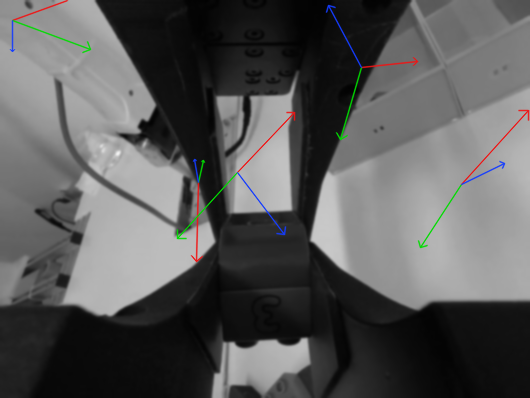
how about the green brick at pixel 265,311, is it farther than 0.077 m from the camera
Yep.
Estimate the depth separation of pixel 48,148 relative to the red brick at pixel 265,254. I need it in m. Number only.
0.941
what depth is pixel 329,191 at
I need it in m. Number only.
0.386
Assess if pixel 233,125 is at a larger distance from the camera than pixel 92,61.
Yep.
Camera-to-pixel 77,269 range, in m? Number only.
0.741
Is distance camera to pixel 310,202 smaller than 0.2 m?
Yep.
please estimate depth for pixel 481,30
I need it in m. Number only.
0.344
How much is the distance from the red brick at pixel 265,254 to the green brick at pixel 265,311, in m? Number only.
0.020
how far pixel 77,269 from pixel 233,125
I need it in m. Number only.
0.505
